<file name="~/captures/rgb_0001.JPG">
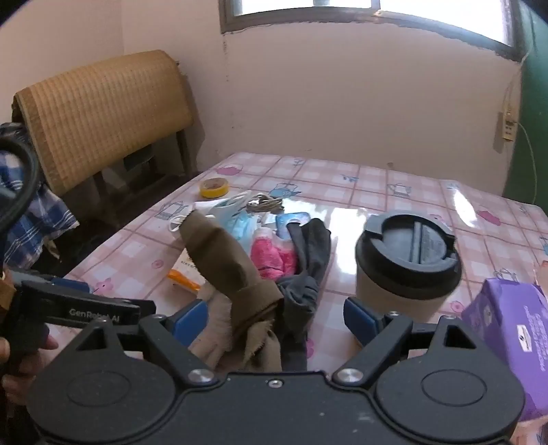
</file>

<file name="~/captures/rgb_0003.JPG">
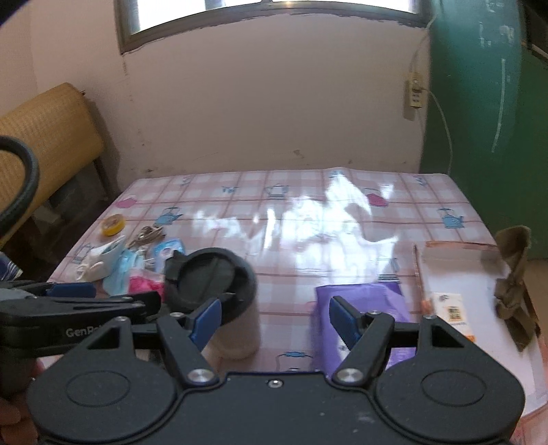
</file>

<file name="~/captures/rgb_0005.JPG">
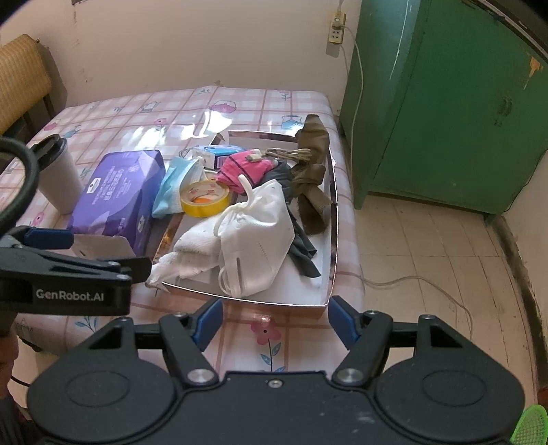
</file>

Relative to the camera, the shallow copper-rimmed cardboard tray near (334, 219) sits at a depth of 0.305 meters.
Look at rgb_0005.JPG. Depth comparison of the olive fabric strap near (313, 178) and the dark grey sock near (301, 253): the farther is the olive fabric strap.
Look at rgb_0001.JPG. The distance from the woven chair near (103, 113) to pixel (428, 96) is 1.339 meters.
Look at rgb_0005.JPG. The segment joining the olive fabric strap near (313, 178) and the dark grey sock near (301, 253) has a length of 0.118 meters.
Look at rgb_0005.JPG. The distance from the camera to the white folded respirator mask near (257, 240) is 0.245 meters.
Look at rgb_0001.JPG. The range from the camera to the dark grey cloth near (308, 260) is 0.281 meters.
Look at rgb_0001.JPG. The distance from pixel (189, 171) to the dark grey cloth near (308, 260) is 1.276 meters.
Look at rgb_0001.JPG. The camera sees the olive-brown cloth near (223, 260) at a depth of 0.225 meters.
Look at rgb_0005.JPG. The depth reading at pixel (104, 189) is 0.253 meters.
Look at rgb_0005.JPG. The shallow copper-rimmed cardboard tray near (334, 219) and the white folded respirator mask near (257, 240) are 0.110 meters apart.
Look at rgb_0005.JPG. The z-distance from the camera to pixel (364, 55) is 0.781 meters.
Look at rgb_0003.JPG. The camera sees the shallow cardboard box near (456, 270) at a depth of 0.332 meters.
